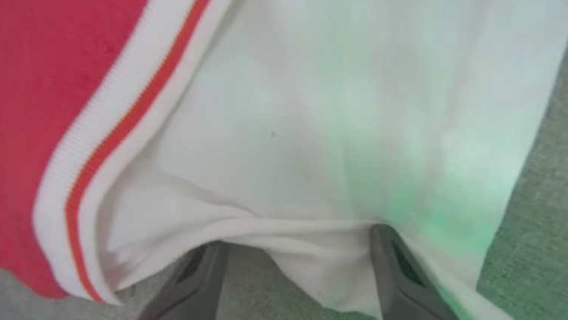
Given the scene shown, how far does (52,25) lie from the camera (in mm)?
99

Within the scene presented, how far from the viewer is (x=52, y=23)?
99 millimetres

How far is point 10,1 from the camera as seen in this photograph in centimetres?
9.9

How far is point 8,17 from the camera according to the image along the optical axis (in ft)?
0.329
